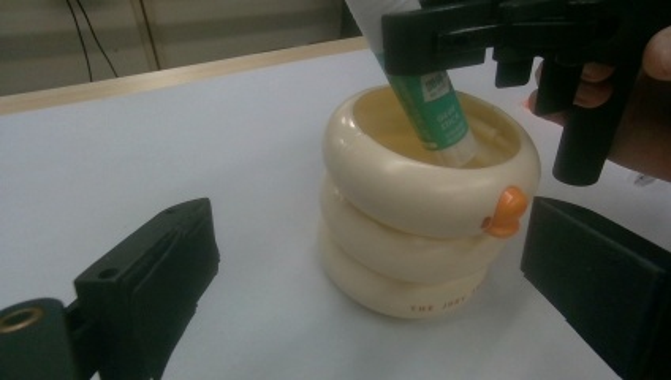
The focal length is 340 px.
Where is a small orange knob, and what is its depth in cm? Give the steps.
Pixel: (499, 225)
Endpoints: (494, 235), (522, 192)
Size in pixels = √((522 − 494)² + (235 − 192)²) = 51 px
Physical size ≈ 2.0 cm
Depth = focal length × physical size / size in pixels = 340 × 2.0 / 51 = 13.3 cm
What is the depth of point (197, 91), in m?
0.375
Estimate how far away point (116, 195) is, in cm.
24.9
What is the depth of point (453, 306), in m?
0.183
